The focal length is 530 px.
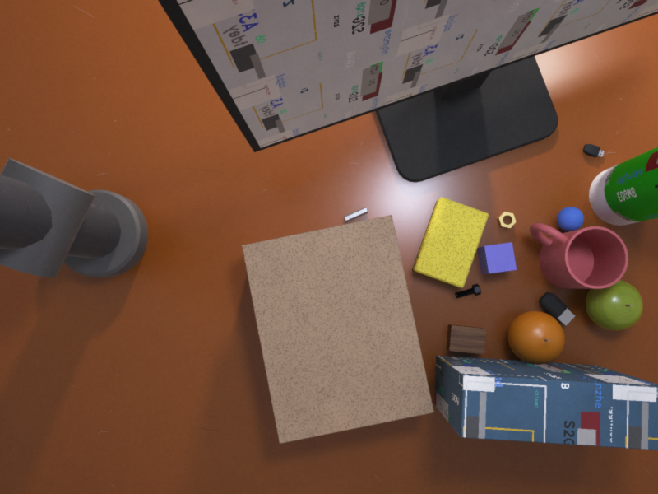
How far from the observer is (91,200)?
21.33 inches

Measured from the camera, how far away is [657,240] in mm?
683

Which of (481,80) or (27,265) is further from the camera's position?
(481,80)

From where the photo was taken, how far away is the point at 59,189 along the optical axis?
500 mm

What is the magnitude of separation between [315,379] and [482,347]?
21.4cm

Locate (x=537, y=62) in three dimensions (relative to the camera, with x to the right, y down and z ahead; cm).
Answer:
(27.7, -24.5, 70.5)

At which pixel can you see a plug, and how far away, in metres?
[593, 151], 0.686 metres

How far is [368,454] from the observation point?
2.199 ft

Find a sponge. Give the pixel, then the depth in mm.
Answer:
(450, 242), 662 mm

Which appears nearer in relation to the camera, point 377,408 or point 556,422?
point 556,422

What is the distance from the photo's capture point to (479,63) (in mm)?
567

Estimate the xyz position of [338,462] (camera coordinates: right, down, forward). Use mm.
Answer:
(12, 272, 670)

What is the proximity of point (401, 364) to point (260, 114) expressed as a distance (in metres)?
0.315

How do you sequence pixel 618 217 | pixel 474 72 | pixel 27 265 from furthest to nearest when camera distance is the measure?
pixel 618 217 → pixel 474 72 → pixel 27 265

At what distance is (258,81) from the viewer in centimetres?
42.4

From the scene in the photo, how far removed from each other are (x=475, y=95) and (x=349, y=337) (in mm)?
355

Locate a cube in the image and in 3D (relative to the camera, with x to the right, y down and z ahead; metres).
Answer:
[497, 258], at (0.207, 0.014, 0.652)

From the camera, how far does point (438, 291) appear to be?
684mm

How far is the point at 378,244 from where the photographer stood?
2.018 ft

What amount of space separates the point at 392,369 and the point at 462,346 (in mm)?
109
